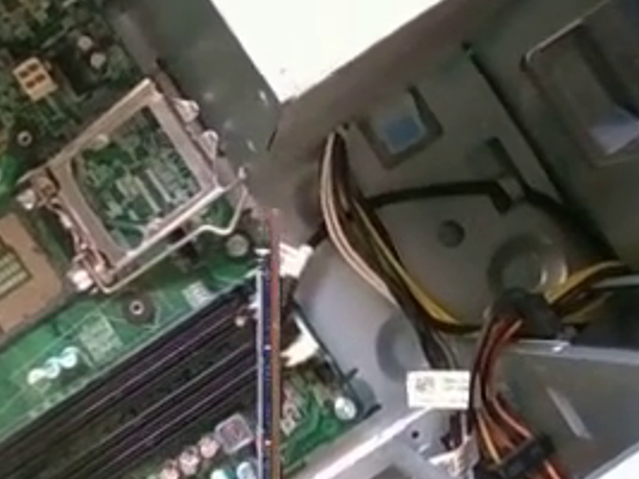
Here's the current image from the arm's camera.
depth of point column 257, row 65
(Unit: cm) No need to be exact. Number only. 21
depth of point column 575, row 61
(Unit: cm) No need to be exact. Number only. 22
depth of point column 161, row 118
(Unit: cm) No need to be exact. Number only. 33
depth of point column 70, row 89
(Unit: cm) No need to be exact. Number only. 35
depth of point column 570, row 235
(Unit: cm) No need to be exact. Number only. 38
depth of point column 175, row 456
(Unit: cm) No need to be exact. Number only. 34
